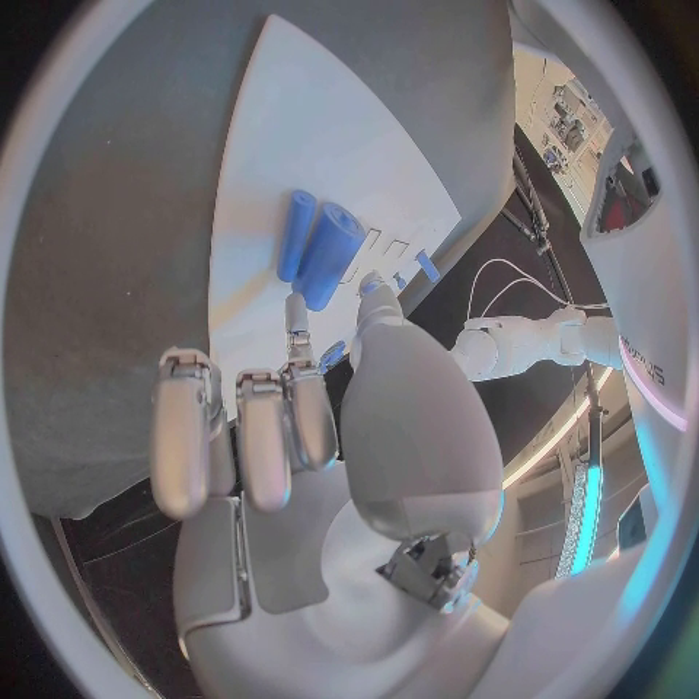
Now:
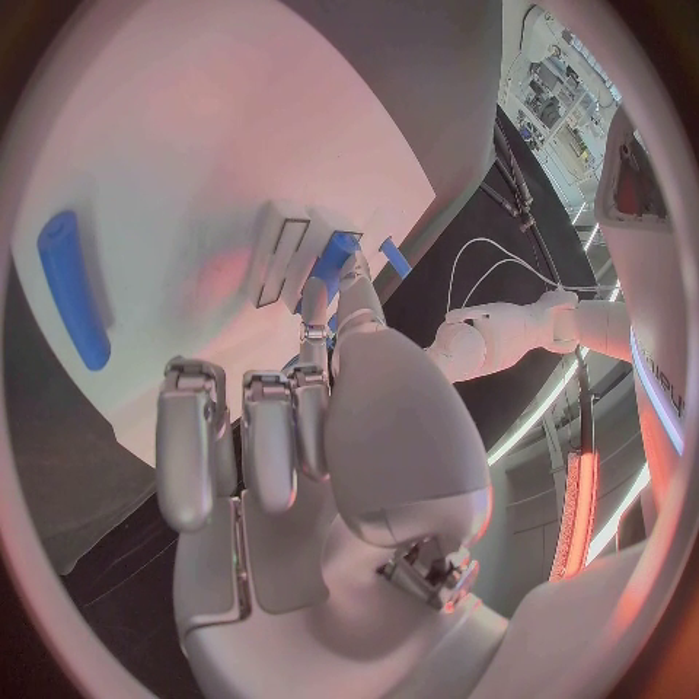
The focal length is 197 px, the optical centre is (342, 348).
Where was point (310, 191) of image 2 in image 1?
[384, 210]
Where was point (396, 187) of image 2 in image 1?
[431, 211]
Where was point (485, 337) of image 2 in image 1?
[498, 343]
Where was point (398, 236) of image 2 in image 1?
[429, 250]
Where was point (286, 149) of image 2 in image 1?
[378, 184]
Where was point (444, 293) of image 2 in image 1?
[465, 306]
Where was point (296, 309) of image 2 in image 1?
[362, 287]
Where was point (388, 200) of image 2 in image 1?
[425, 220]
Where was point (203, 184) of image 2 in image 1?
[339, 194]
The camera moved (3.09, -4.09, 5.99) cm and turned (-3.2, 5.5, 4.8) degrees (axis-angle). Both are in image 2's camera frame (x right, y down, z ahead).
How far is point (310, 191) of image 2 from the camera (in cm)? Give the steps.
Match in image 1: (384, 210)
Lens distortion: too large to triangulate
Depth ~ 9.5 cm
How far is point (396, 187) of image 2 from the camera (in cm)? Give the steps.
Match in image 1: (431, 211)
Lens distortion: too large to triangulate
Depth ~ 15.3 cm
